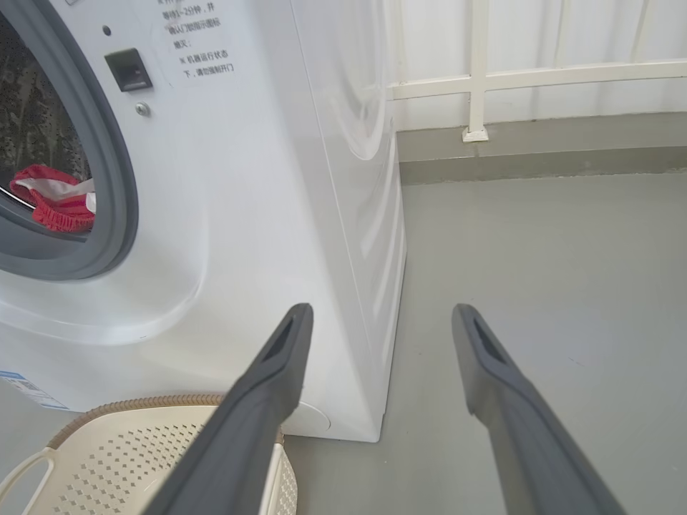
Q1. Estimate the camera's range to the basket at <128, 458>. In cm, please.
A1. 45.5cm from the camera.

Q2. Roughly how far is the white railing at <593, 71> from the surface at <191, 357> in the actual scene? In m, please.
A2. They're about 1.042m apart.

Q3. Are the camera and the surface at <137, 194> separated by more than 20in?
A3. no

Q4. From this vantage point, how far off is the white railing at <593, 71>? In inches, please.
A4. 31.4in from the camera.

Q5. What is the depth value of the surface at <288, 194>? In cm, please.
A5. The depth is 21.8cm.

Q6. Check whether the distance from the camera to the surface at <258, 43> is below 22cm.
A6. yes

